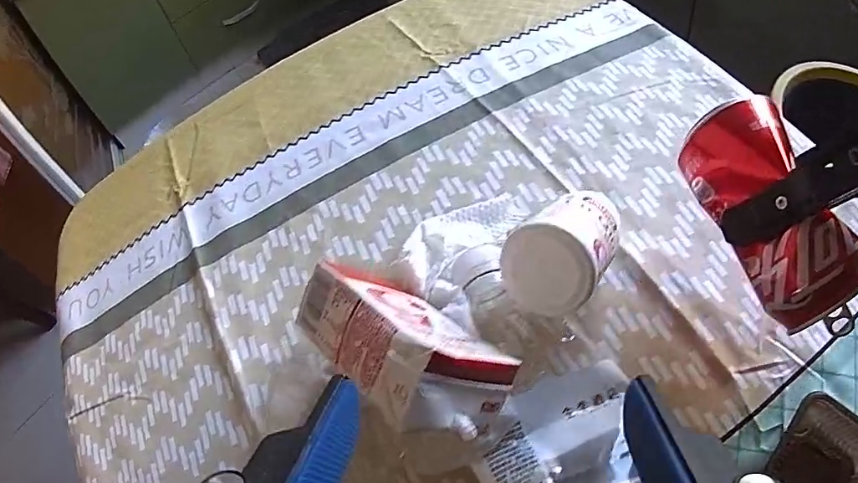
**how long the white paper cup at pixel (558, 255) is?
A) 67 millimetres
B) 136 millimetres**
A) 67 millimetres

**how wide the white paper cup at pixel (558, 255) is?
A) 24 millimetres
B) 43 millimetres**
B) 43 millimetres

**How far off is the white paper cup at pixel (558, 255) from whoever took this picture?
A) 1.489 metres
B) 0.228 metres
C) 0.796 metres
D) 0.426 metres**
B) 0.228 metres

